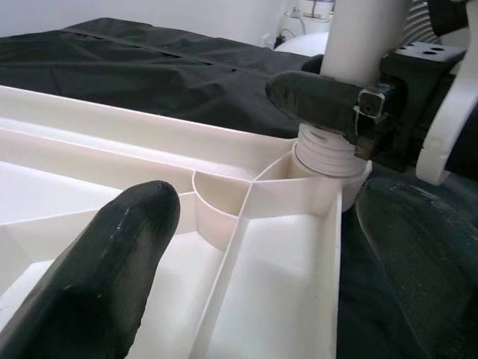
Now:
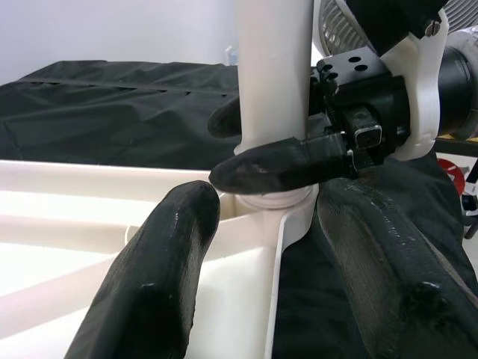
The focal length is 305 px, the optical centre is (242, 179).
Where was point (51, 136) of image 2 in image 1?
[96, 88]
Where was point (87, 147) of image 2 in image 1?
[132, 104]
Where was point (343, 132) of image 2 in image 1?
moved
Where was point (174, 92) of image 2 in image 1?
[220, 66]
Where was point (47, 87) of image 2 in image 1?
[92, 40]
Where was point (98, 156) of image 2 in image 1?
hidden
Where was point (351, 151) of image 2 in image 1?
moved
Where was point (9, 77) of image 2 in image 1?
[55, 24]
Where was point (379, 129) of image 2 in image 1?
moved
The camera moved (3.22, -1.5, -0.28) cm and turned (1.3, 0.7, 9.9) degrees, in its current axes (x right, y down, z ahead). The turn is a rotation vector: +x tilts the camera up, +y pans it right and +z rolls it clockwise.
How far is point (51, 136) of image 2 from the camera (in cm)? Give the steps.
Match in image 1: (96, 88)
Lens distortion: small
Corrected for the turn = (96, 88) rotated by (-1.3, -0.7, -9.9) degrees = (79, 122)
Disparity in x = 79 - 51 = 28 px
Pixels from centre = 79 - 242 = -163 px
Depth = (focal length · move right - pixels from centre · move ahead) / disparity = (305 · 3.22 - (-163) · (-0.28)) / 28 = (982.1 - 45.64) / 28 = 936.46 / 28 = 33.4 cm
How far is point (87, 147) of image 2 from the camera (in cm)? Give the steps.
Match in image 1: (132, 104)
Lens distortion: small
Corrected for the turn = (132, 104) rotated by (-1.3, -0.7, -9.9) degrees = (118, 131)
Disparity in x = 118 - 87 = 31 px
Pixels from centre = 118 - 242 = -124 px
Depth = (focal length · move right - pixels from centre · move ahead) / disparity = (305 · 3.22 - (-124) · (-0.28)) / 31 = (982.1 - 34.72) / 31 = 947.38 / 31 = 30.6 cm
